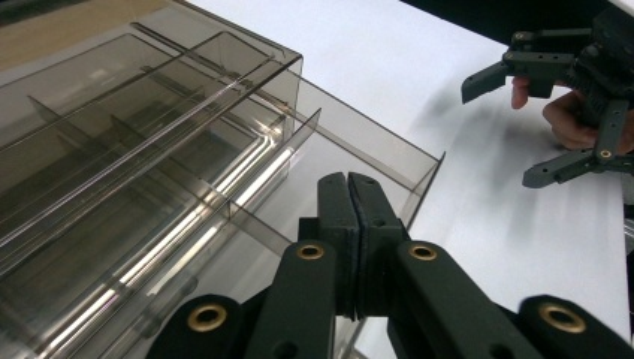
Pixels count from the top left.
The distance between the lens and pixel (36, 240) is 91 mm.
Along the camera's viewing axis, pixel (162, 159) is 118 mm out.
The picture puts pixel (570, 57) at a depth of 249 mm.
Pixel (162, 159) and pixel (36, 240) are 43 mm apart.
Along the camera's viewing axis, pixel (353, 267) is 81 mm out.
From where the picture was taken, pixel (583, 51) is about 243 mm away.
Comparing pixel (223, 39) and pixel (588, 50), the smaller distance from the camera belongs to pixel (223, 39).
